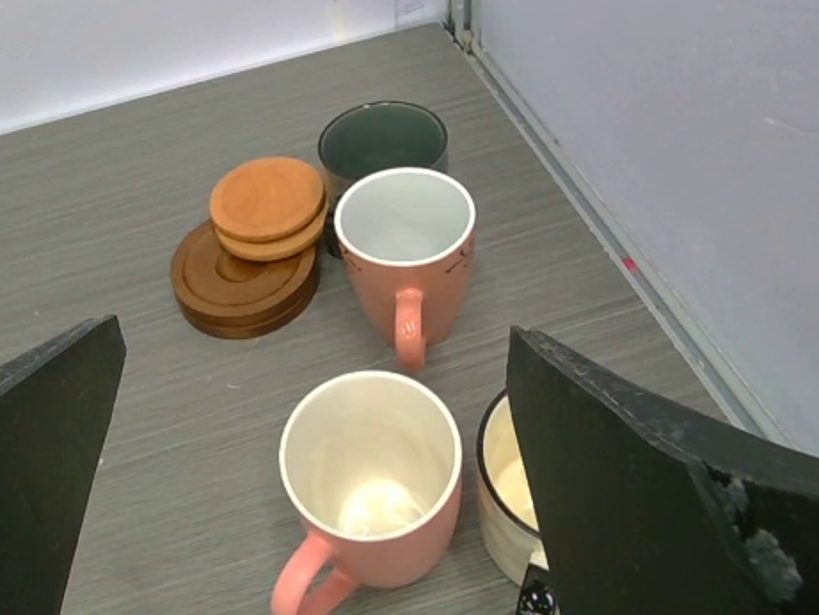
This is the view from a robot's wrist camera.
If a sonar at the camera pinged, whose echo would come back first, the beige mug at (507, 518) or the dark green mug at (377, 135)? the beige mug
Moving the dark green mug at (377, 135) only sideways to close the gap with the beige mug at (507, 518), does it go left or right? right
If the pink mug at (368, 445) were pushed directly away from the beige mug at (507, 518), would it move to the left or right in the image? left
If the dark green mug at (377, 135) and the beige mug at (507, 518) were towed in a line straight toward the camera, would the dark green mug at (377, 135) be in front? no
